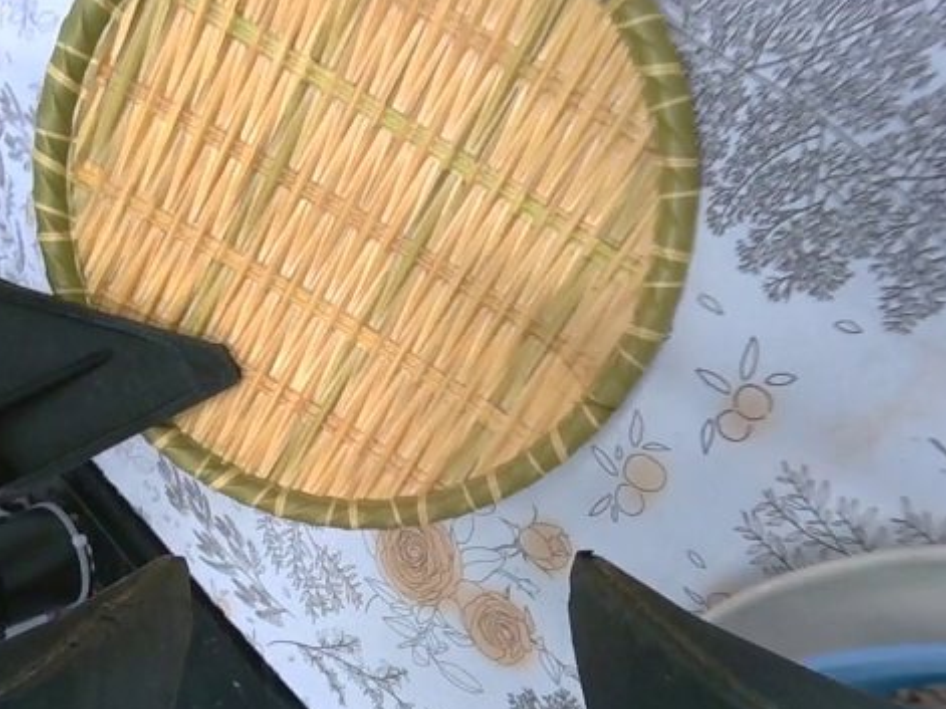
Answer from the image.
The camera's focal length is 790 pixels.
Prompt: What advance is still needed to bring the fingertips level with the straw plate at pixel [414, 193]? A rough figure will do. Write numbers in words.
Response: Twelve centimetres.

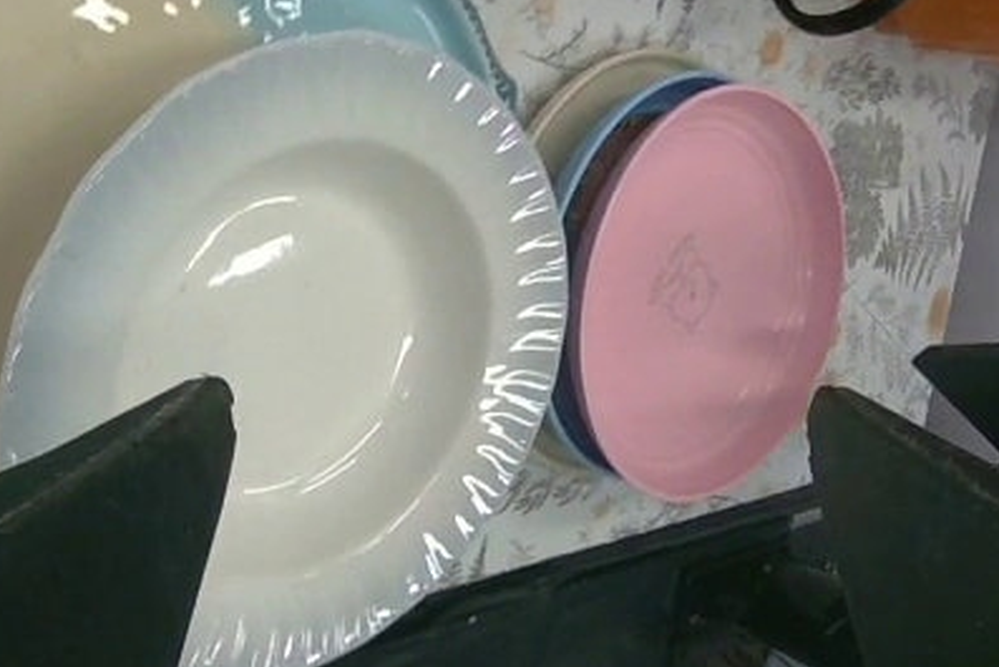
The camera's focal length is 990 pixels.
Prompt: What advance is still needed to bring the fingertips level with the white plate at pixel [325, 232]? A rough figure will do. Write numbers in words.
Response: Twelve centimetres.

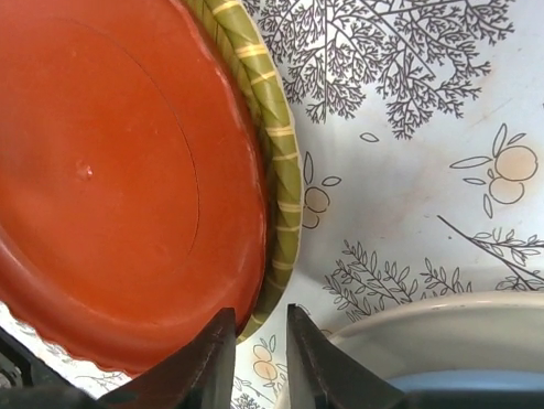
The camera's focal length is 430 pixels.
Prompt: What advance is still needed to bring the fingertips level with the red plate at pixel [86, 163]? A rough figure will do. Write numbers in words.
Response: Six centimetres.

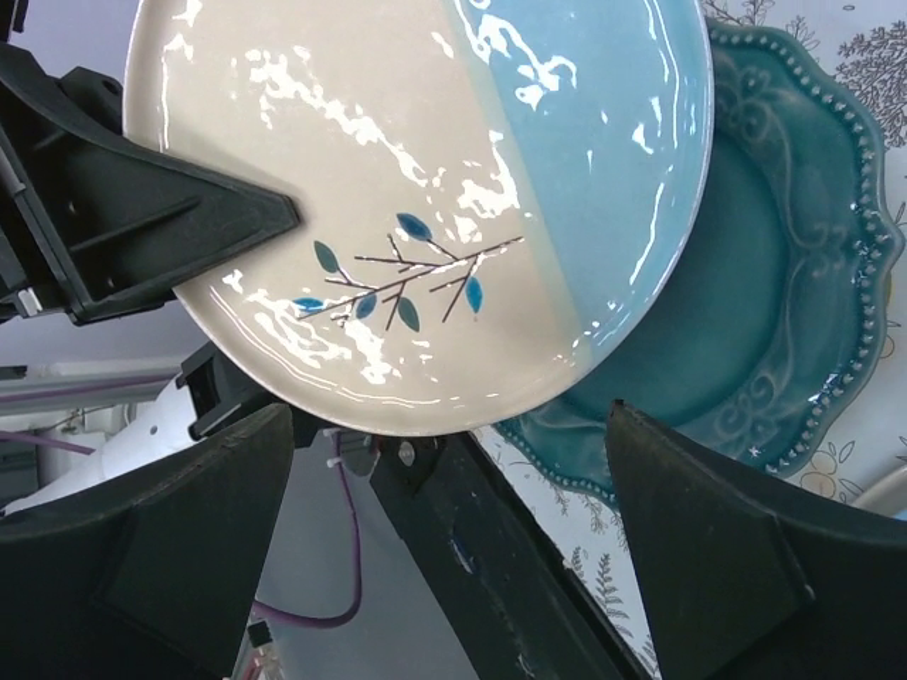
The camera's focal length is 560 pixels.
Prompt: What advance is still needed to bring the fingertips level with the teal plate at pixel [757, 346]? A rough figure will do. Write numbers in words.
Response: Five centimetres.

